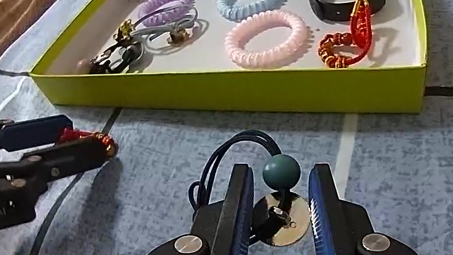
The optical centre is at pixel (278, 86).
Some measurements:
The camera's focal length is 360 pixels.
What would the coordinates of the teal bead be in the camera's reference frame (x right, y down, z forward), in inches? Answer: (0.0, 1.1, 4.6)
